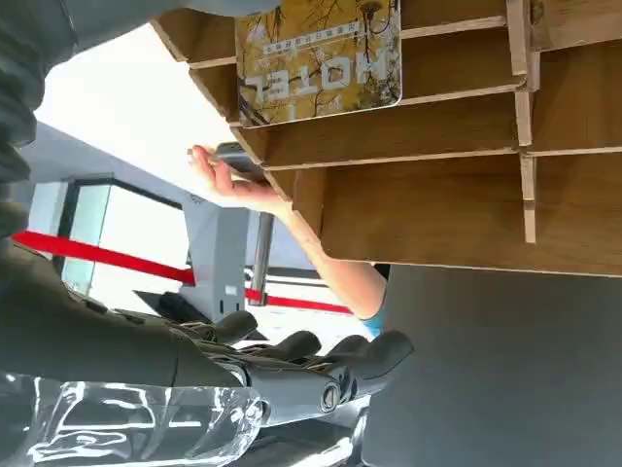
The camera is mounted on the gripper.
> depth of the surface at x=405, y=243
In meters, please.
0.195m
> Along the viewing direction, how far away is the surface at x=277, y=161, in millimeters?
178mm
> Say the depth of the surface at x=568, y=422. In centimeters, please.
21.1cm
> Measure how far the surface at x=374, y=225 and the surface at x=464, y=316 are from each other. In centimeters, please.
9.2cm
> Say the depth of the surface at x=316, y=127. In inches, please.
6.9in
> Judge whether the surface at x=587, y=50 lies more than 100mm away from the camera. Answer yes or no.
yes
